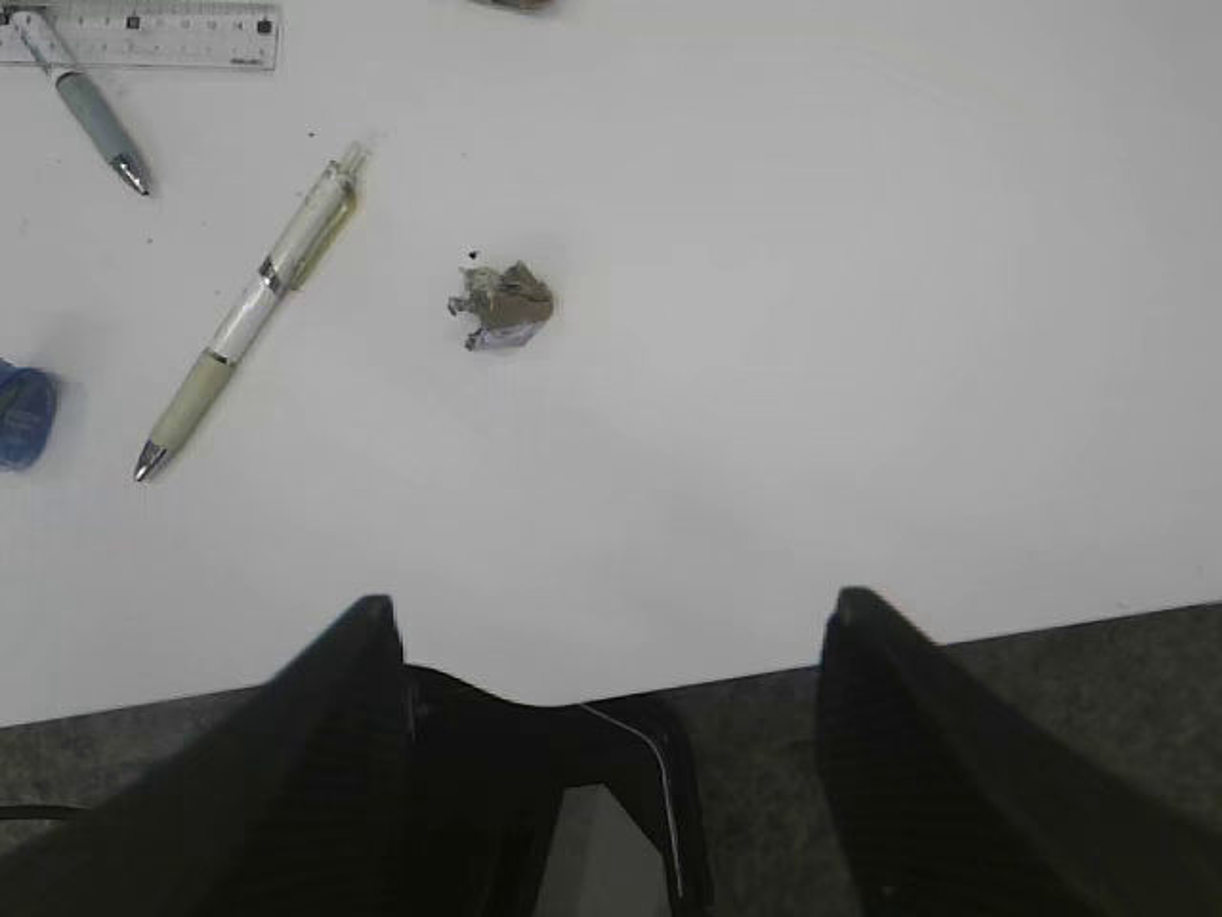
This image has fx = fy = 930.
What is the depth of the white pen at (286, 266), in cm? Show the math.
Actual span ≈ 15.2 cm
Edges: (144, 481), (365, 149)
Apparent span = √((365 − 144)² + (481 − 149)²) = 399 px
Depth = focal length × actual span ÷ apparent span = 930 × 15.2 ÷ 399 = 35.4 cm
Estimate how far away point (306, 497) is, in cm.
35.8
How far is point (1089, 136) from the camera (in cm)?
34.9
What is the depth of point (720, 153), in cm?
35.8
